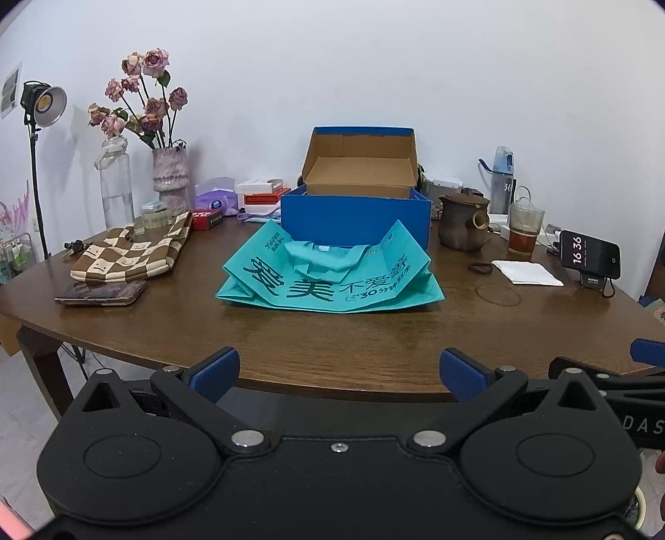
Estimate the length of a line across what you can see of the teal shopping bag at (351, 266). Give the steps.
Actual span ~ 24.1 cm
Opposite edges: (223, 268), (428, 266)
Apparent span = sqrt((428 - 223)**2 + (268 - 266)**2) = 205 px
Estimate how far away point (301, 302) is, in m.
0.38
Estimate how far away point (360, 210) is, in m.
0.56
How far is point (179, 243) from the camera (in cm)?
59.1
